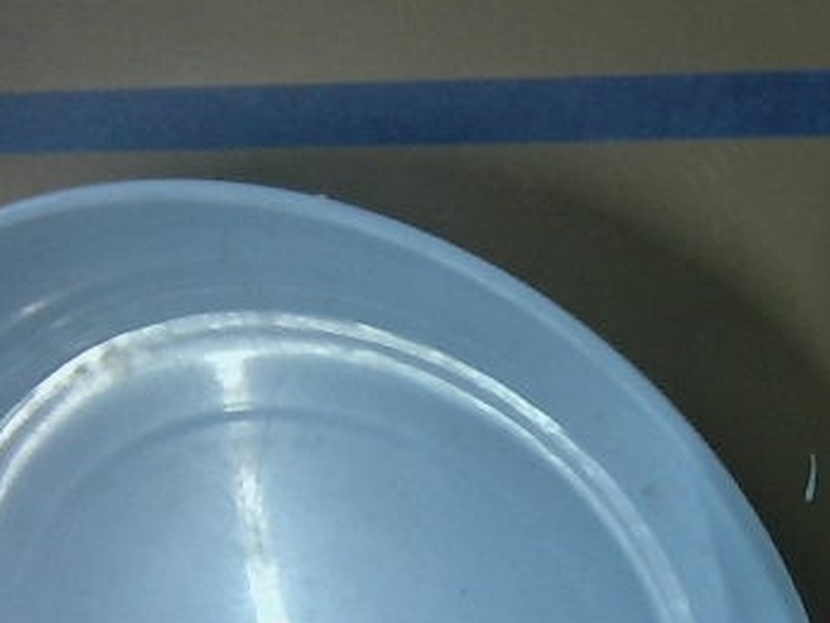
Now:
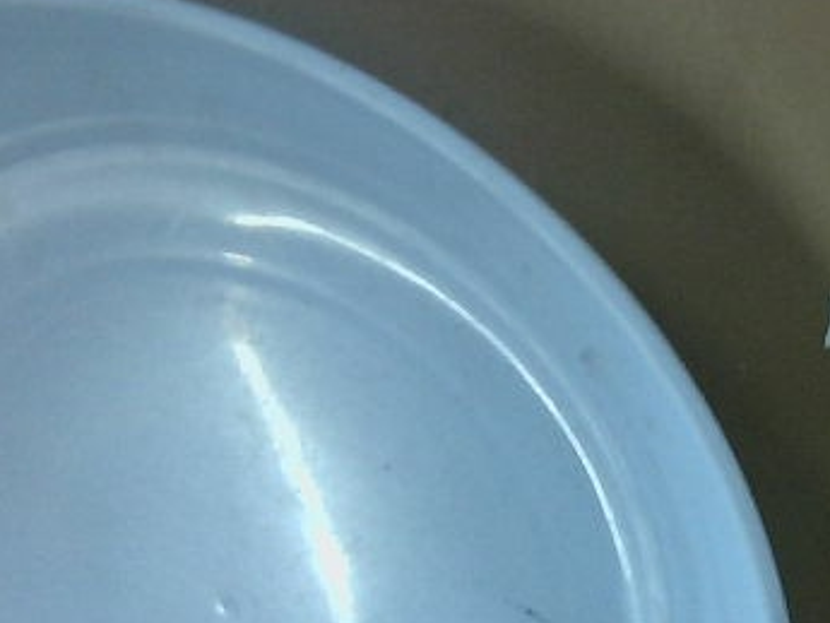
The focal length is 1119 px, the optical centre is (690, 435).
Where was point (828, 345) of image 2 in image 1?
[809, 498]
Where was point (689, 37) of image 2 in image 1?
[696, 245]
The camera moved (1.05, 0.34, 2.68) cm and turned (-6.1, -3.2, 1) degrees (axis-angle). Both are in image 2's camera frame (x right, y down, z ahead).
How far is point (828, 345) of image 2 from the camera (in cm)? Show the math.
Match in image 1: (809, 498)
Lens distortion: small
With the camera's turn undone = (809, 498) rotated by (6.1, 3.2, -1) degrees = (873, 376)
Parallax in x = 873 − 828 = 45 px
Pixels from centre = 873 − 690 = 183 px
Depth = (focal length × move right − pixels from centre × move ahead) ÷ parallax = (1119 × 1.05 − 183 × 2.68) ÷ 45 = (1174.95 − 490.44) ÷ 45 = 684.51 ÷ 45 = 15.2 cm
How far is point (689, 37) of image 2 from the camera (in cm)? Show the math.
Match in image 1: (696, 245)
Lens distortion: small
With the camera's turn undone = (696, 245) rotated by (6.1, 3.2, -1) degrees = (755, 119)
Parallax in y = 119 − 37 = 82 px
Pixels from centre = 119 − 435 = -316 px
Depth = (focal length × move down − pixels from centre × move ahead) ÷ parallax = (1119 × 0.34 − (-316) × 2.68) ÷ 82 = (380.46 − (-846.88)) ÷ 82 = 1227.34 ÷ 82 = 15.0 cm
